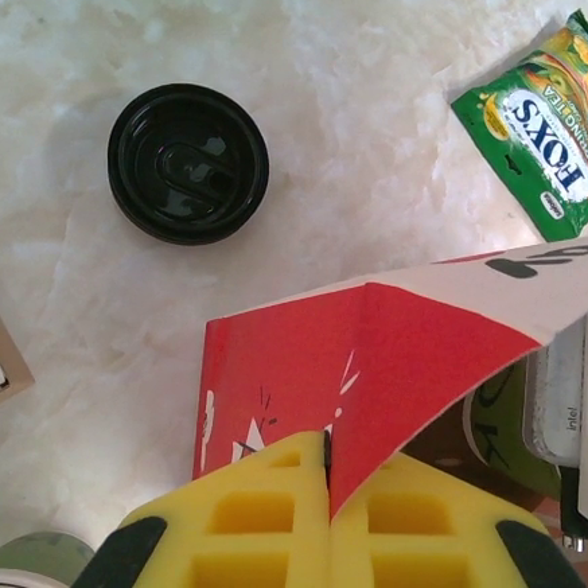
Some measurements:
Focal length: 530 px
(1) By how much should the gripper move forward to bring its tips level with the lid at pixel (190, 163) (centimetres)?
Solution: 24.0 centimetres
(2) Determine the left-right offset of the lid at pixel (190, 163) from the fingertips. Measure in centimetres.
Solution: 8.4 centimetres left
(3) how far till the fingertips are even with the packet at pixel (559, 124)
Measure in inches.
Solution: 13.4 inches
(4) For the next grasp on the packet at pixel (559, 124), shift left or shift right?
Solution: Right
